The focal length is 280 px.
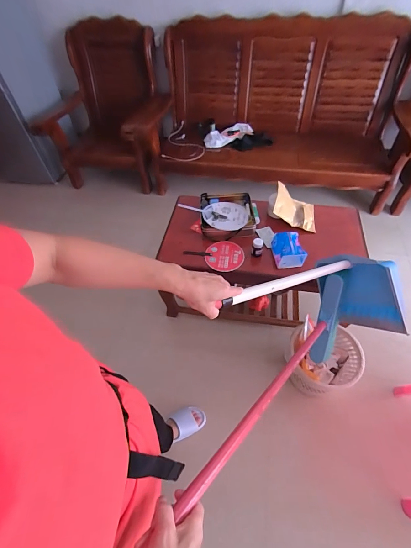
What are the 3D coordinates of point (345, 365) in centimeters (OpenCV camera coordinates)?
(55.8, 36.5, 112.1)

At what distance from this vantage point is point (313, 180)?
1.74 m

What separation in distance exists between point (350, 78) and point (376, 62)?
0.14 metres

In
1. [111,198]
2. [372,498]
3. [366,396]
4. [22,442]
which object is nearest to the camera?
[22,442]

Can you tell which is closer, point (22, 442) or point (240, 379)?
point (22, 442)

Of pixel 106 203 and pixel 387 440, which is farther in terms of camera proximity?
pixel 106 203

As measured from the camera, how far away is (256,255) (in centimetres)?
113.4

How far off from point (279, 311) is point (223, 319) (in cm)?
28.5

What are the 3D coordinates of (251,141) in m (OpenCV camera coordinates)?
(0.318, -0.907, 1.928)

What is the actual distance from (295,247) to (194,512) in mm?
912

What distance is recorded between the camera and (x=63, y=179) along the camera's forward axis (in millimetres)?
2301

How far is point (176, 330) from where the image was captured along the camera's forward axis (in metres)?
1.44

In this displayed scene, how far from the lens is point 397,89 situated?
1.72m

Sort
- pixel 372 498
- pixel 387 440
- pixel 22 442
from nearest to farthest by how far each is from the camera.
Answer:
pixel 22 442 → pixel 372 498 → pixel 387 440

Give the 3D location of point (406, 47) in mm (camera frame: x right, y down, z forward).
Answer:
(1151, -1294, 1608)

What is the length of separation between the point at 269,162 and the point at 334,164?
396 mm

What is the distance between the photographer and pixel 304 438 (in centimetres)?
110.9

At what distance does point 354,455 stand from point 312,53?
7.011 ft

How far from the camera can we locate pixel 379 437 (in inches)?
43.87

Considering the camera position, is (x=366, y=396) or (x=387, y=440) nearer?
(x=387, y=440)

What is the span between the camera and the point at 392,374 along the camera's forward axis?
125.0 cm

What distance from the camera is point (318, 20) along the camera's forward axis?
5.236 ft

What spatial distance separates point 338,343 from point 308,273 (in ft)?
1.89
